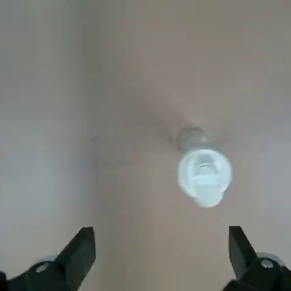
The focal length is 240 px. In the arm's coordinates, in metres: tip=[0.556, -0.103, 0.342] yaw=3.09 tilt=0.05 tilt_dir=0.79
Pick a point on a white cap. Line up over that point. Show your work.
White cap: at (204, 173)
Where the gripper would land: (178, 148)
Gap right in the image ≈ 0.034 m
Gap up in the image ≈ 0.015 m (measured parallel to the ground, though from here the point appears below the landing spot)
Image right, in the arm's axes = (cos(yaw), sin(yaw)) = (cos(3.09), sin(3.09)) = (-0.999, 0.052)
Image up, in the arm's axes = (-sin(yaw), cos(yaw)) = (-0.052, -0.999)
Move = gap right × image right + gap up × image up = 0.034 × (-0.999, 0.052) + 0.015 × (-0.052, -0.999) = (-0.035, -0.013) m
Goal = tip + move = (0.556, -0.103) + (-0.035, -0.013) = (0.521, -0.116) m
Length of the move = √((-0.035)² + (-0.013)²) = 0.037 m
Already lined up (within 0.02 m)? 0.037 ≥ 0.02, so no
